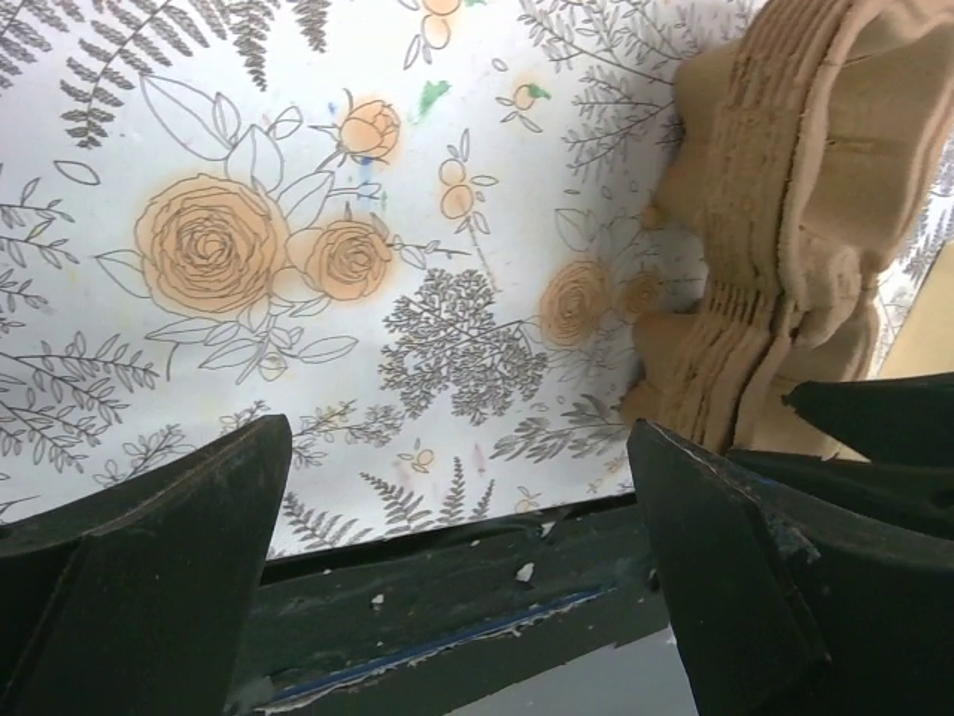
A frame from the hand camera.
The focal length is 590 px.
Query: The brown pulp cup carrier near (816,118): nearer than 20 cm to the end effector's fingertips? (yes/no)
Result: yes
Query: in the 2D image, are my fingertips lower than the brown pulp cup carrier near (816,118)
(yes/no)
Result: yes
